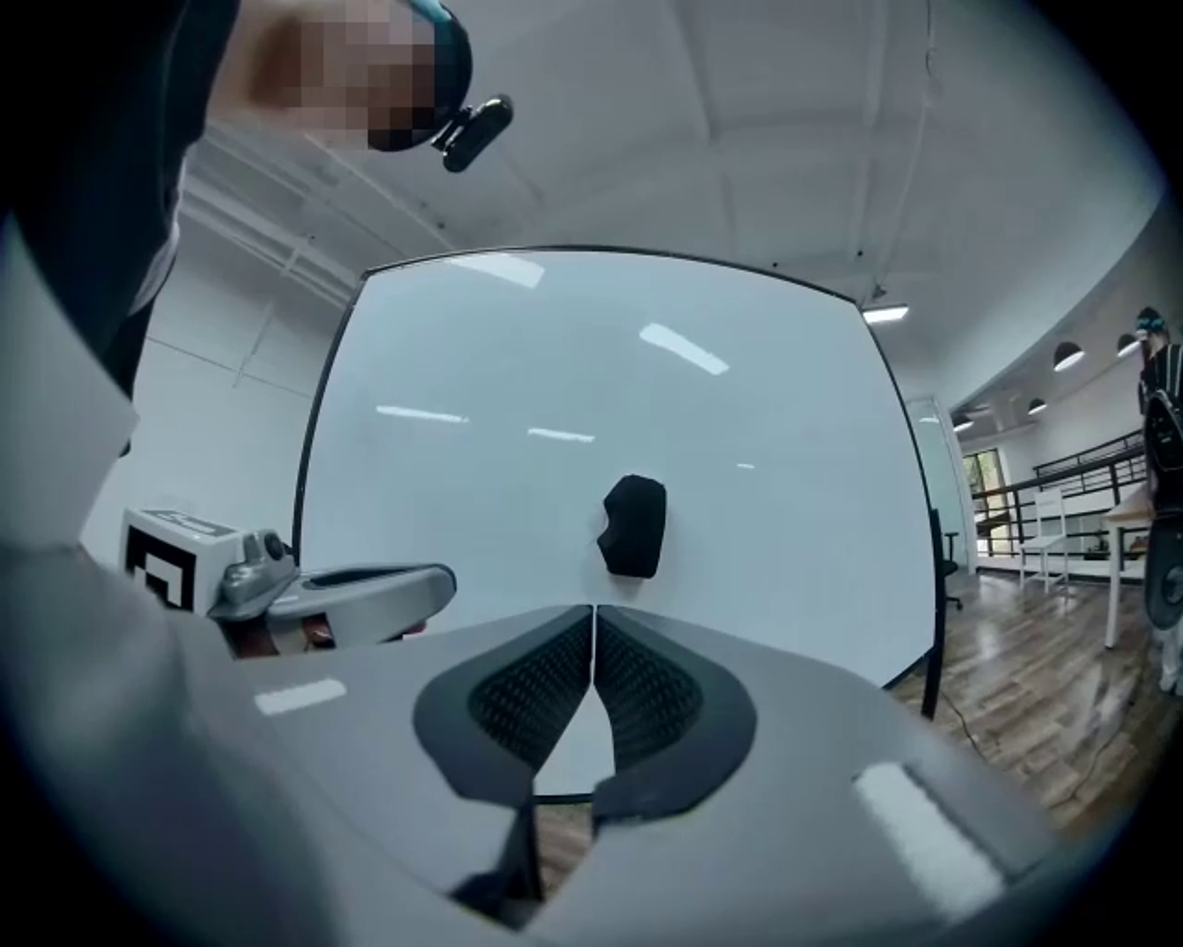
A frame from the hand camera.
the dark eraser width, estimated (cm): 7
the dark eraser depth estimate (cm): 31
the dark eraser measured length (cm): 12
